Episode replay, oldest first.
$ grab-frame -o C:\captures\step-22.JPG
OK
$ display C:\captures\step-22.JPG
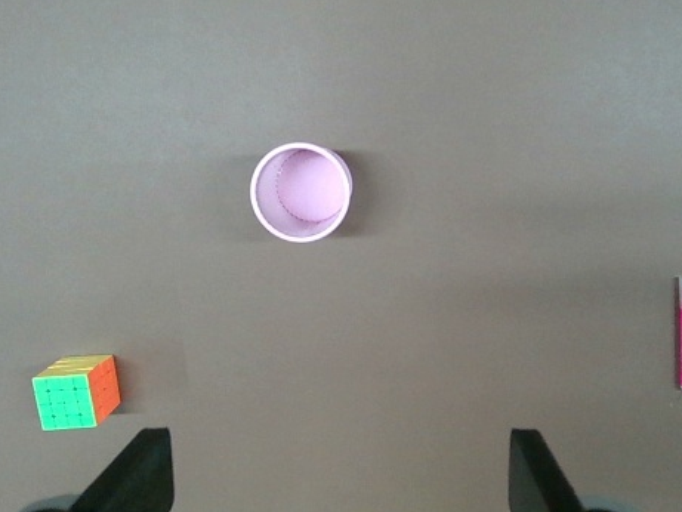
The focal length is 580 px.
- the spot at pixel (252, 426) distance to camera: 67 cm
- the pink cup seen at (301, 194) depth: 61 cm
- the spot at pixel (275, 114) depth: 61 cm
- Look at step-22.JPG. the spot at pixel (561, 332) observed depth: 62 cm
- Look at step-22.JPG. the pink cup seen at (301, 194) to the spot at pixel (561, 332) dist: 32 cm
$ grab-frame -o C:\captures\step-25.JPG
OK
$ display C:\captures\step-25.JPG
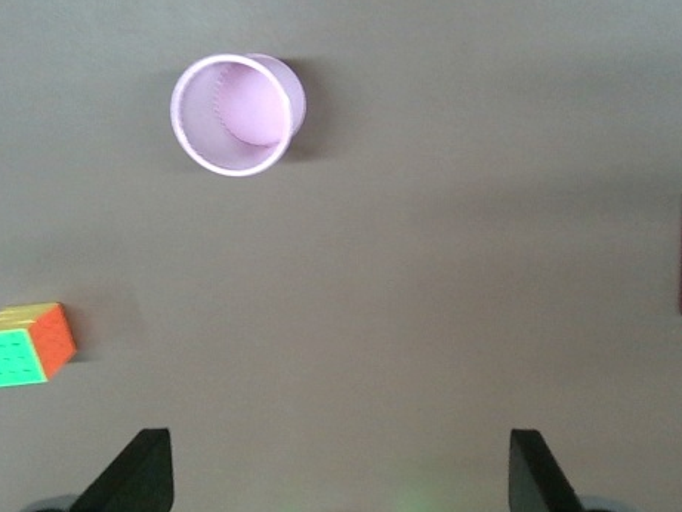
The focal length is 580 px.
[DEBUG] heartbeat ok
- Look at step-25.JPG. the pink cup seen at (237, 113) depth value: 52 cm
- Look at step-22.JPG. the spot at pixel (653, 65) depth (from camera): 56 cm
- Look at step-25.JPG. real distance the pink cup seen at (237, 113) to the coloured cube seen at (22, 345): 30 cm
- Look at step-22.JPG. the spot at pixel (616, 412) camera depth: 64 cm
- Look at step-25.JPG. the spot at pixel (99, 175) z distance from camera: 56 cm
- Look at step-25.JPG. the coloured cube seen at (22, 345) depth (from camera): 57 cm
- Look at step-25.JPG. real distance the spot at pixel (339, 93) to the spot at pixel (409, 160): 9 cm
